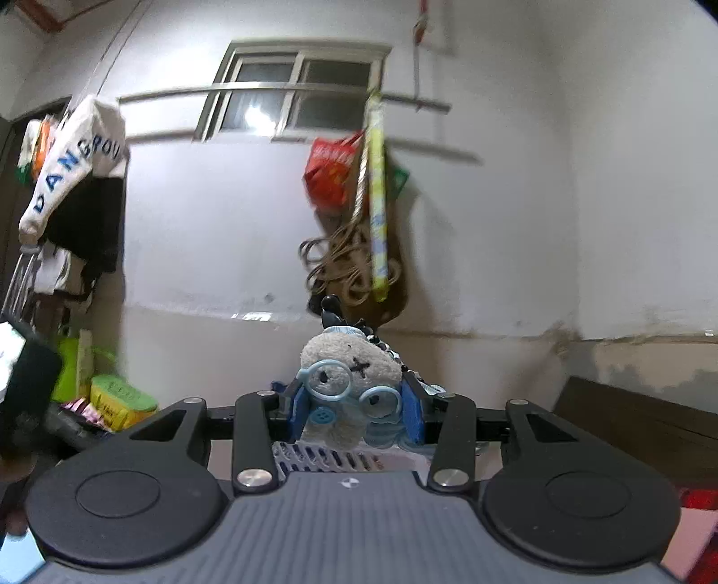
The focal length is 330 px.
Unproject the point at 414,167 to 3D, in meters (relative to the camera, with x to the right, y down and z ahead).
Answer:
(0.219, -0.474, 1.132)

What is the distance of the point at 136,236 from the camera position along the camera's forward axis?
1.09m

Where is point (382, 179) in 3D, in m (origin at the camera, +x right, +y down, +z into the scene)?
(0.076, -0.315, 0.849)

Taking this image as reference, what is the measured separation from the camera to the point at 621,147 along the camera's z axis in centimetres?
82.4

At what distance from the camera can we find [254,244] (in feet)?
3.62

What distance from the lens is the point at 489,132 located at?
3.767 feet

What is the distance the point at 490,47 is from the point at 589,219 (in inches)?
37.80

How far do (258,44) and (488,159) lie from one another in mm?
1147

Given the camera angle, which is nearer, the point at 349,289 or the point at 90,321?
the point at 349,289

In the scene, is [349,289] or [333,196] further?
[333,196]

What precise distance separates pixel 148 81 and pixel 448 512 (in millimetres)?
1833

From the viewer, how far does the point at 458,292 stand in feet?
3.63

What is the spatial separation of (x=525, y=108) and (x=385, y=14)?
2.705 feet

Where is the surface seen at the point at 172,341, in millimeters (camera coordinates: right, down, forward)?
(-646, 152, 1069)

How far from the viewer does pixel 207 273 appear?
1.09 m

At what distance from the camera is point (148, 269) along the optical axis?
1086 mm

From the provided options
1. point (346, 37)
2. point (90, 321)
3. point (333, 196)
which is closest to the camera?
point (333, 196)

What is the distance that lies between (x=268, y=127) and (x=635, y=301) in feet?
4.83

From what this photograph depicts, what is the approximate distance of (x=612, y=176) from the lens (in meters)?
0.90

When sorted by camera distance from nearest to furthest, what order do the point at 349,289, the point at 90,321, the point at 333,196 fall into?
the point at 349,289, the point at 333,196, the point at 90,321

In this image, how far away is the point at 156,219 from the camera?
1.10 metres

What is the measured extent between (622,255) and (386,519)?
1231mm

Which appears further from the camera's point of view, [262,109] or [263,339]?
[262,109]
